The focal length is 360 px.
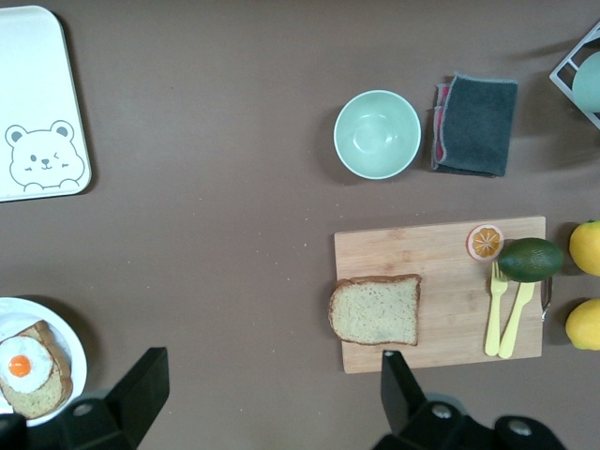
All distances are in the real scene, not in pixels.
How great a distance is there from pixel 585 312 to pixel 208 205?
0.620 m

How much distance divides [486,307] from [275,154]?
41.9 cm

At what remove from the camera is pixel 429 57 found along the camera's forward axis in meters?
0.534

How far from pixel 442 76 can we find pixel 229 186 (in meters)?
0.363

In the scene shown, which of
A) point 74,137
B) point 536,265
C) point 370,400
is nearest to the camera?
point 536,265

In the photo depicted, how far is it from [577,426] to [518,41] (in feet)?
2.147

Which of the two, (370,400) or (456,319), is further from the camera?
(370,400)

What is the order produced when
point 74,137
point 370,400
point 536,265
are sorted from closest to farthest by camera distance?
point 536,265
point 74,137
point 370,400

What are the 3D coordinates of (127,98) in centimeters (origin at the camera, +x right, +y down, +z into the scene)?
(-26.3, -19.3, 54.3)

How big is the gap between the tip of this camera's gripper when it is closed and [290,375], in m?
0.496

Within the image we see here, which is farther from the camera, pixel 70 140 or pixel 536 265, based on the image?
pixel 70 140

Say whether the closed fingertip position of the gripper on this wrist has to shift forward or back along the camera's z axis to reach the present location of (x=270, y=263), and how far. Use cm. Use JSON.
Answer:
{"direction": "forward", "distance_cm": 42.3}

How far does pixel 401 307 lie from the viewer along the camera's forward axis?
566mm

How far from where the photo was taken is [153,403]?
0.442 feet

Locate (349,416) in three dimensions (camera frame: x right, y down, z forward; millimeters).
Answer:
(82, 334, 633)

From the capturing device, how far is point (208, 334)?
0.606m

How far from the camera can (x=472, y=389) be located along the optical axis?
24.56 inches

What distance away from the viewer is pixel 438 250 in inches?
22.42

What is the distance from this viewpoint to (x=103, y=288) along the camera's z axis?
0.593 meters

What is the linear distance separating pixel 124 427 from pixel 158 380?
0.028 metres

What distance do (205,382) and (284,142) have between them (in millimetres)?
426

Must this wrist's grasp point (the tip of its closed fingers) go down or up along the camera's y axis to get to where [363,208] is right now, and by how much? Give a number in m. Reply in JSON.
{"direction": "up", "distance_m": 0.088}

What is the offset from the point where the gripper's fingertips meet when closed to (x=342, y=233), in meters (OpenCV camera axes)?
(0.073, -0.048, 0.404)

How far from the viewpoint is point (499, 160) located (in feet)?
1.764

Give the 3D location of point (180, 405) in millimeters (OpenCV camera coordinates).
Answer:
(-213, 312, 628)

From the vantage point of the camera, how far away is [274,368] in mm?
617
